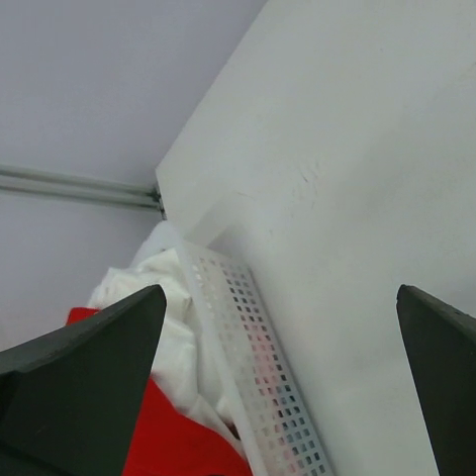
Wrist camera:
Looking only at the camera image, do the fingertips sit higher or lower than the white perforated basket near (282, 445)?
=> Higher.
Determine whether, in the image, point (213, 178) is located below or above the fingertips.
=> Above.
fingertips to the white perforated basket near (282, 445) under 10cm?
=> No.
